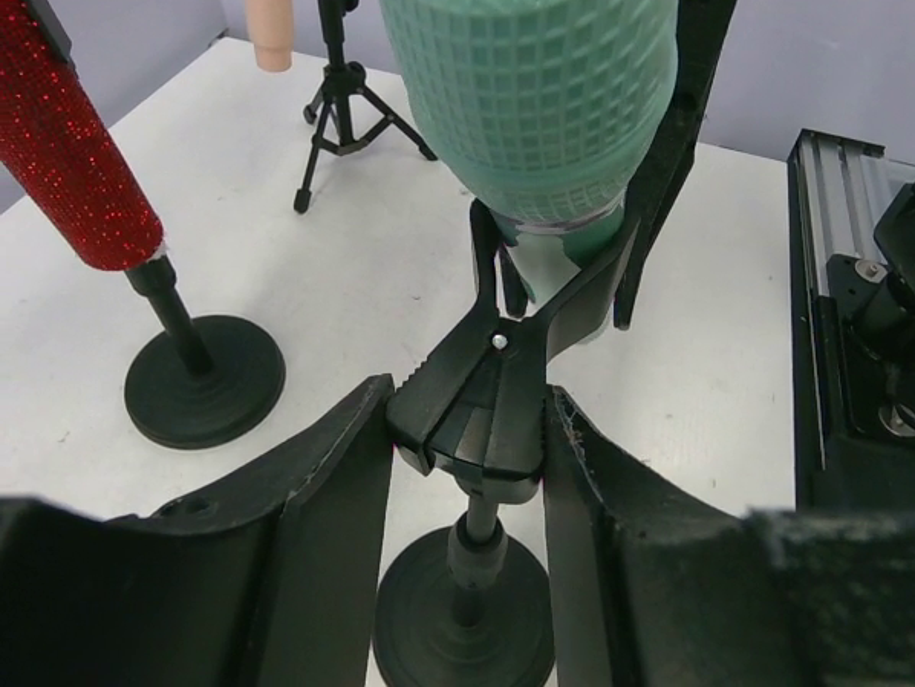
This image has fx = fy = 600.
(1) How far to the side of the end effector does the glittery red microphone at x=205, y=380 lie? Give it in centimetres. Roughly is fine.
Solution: Probably 20 cm left.
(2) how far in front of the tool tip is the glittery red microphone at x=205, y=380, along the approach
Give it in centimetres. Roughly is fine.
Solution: Roughly 15 cm ahead of the tips.
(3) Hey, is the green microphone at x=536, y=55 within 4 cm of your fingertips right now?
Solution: No
